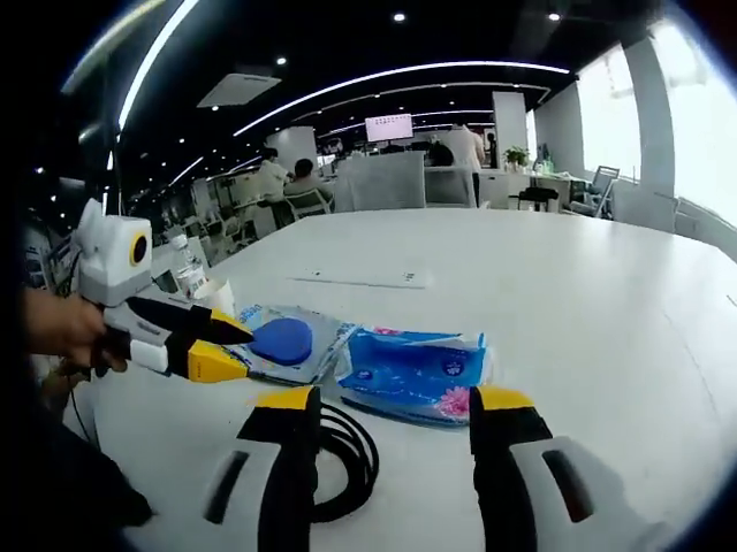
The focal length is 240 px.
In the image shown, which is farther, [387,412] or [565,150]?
[565,150]

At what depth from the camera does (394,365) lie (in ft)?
0.76

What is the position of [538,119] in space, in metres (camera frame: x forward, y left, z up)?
(4.046, -3.543, 3.869)

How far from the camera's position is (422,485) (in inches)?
5.66

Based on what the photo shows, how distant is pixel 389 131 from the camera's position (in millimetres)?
2999

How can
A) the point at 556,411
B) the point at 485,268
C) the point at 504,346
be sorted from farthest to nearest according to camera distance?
the point at 485,268 > the point at 504,346 > the point at 556,411

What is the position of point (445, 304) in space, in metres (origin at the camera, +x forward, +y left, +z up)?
(0.369, -0.085, -0.036)

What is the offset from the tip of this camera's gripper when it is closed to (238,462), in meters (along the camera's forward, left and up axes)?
(-0.082, 0.056, 0.002)

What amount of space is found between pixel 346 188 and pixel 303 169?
1.86 metres

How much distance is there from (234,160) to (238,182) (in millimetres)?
873

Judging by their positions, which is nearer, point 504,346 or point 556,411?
point 556,411

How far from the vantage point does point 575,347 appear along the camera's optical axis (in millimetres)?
238

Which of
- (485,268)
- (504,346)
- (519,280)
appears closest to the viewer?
(504,346)

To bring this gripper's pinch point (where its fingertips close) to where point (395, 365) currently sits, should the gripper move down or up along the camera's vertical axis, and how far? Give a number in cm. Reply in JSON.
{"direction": "down", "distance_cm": 2.7}

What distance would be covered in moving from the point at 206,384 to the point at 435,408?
305 millimetres

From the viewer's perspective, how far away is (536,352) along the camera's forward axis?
25.0 cm

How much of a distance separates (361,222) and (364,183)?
0.38 m

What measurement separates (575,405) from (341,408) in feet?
0.81

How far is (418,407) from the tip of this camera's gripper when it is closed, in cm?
9.6

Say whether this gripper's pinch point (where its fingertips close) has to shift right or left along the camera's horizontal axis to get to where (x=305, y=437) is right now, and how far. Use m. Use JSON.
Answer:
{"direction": "left", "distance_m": 0.041}

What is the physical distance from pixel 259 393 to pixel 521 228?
755mm

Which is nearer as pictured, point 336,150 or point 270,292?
point 270,292

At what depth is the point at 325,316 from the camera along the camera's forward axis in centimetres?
34.9

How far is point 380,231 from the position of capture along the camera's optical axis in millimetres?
756

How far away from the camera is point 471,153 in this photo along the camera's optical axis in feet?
7.84

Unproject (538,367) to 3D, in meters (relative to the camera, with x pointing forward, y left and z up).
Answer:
(0.229, -0.170, -0.099)

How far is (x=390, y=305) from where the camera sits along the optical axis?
15.12 inches
